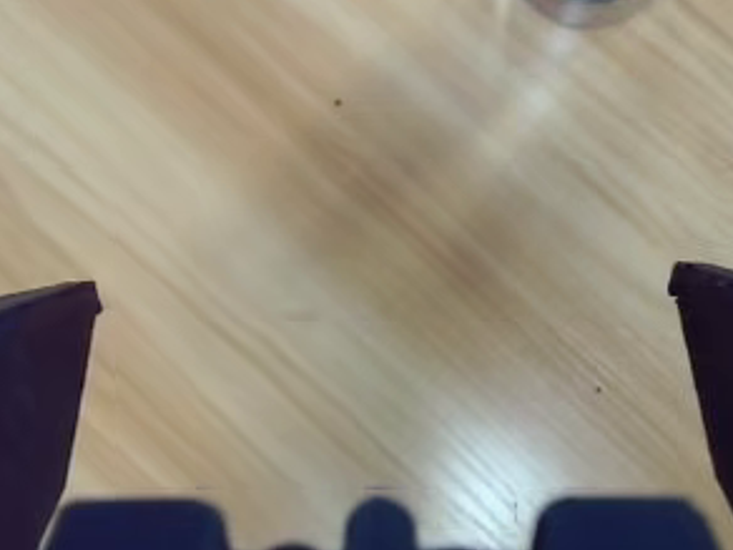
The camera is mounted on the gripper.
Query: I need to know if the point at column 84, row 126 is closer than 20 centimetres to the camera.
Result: No
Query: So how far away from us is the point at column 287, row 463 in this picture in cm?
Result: ~30.2 centimetres
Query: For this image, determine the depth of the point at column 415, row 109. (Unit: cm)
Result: ~31.9 centimetres
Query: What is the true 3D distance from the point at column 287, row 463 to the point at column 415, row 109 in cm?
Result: ~15.7 centimetres
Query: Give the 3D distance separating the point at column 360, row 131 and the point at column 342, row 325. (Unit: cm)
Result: ~8.2 centimetres
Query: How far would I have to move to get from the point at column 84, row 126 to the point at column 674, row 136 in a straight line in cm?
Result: ~24.9 centimetres
